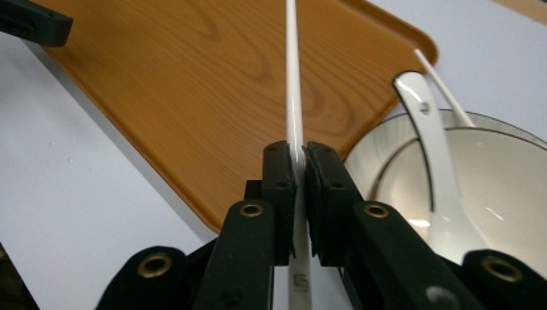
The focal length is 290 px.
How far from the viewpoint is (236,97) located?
0.236m

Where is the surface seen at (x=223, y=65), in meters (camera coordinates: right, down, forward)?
(-0.044, -0.080, 0.254)

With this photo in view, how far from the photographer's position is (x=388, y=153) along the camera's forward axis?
0.201m

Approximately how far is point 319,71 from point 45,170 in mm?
227

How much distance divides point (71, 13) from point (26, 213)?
8.02 inches

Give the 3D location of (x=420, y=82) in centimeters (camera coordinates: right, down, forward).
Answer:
(7.1, -3.5, 13.8)

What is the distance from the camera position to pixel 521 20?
312mm

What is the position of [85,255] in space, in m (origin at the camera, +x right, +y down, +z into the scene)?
(-0.116, 0.062, 0.175)

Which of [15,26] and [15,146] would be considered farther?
[15,146]

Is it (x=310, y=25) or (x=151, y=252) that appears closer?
(x=151, y=252)

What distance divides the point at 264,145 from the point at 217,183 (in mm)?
46

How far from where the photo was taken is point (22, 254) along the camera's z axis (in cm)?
17.3

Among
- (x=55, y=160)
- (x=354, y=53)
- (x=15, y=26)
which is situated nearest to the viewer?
(x=15, y=26)

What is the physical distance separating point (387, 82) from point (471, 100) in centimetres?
7.6

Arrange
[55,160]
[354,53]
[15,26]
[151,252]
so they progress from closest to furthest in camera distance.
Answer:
[151,252]
[15,26]
[55,160]
[354,53]

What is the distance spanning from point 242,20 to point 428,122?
0.714 ft

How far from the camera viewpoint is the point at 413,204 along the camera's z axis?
0.148 m

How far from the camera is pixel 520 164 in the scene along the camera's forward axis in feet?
0.478

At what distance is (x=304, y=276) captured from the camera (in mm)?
87

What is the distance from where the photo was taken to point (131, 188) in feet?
0.646

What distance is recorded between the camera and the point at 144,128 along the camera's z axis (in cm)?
21.8

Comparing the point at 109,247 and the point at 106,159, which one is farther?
the point at 106,159

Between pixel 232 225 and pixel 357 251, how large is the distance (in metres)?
0.032
